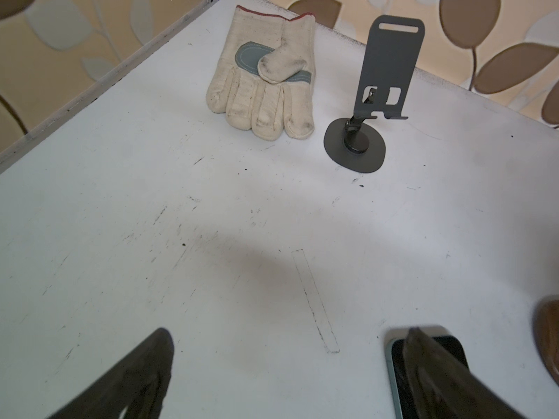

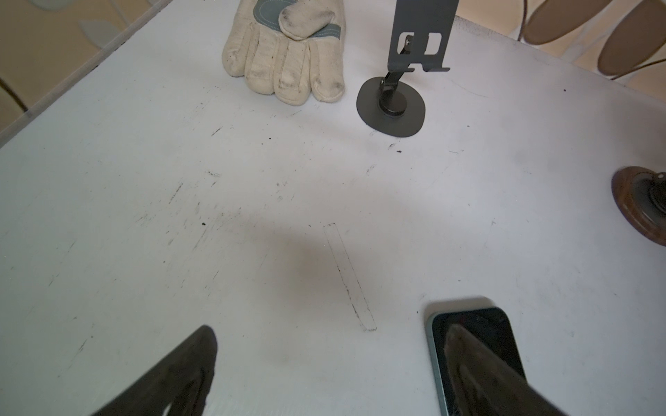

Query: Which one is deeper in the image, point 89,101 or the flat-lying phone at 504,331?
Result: Point 89,101.
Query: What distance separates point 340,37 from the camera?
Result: ~29 centimetres.
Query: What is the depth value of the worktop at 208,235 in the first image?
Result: ~23 centimetres.
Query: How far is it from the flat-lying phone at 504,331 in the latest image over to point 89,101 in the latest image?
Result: ~43 centimetres.
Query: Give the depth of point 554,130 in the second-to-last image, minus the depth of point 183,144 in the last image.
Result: 15 centimetres.
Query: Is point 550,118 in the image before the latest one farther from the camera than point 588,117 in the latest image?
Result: Yep.
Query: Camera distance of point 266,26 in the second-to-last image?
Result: ~37 centimetres.
